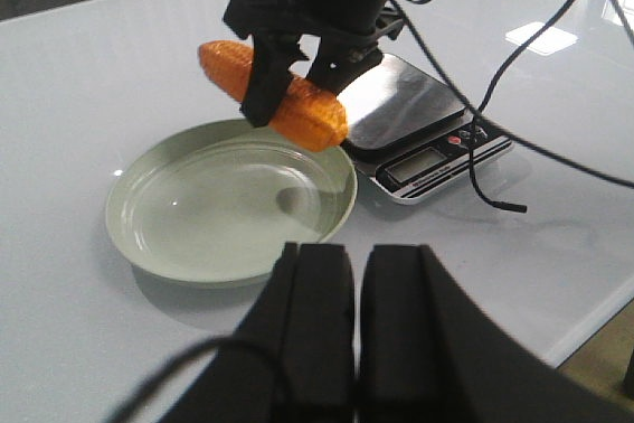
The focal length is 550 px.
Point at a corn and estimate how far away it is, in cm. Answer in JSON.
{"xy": [309, 116], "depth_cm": 38.6}
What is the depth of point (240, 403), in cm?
6.6
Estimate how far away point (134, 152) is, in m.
0.530
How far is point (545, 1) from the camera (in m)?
0.816
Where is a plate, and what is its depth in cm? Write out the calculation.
Pixel: (205, 212)
Edge pixels: (106, 203), (353, 203)
Size in the image = 353 - 106 = 247 px
Actual size: about 19.3 cm
Distance = focal length * actual size / size in the image = 550 * 19.3 / 247 = 43.0 cm
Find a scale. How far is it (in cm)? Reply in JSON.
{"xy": [406, 142], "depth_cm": 48.9}
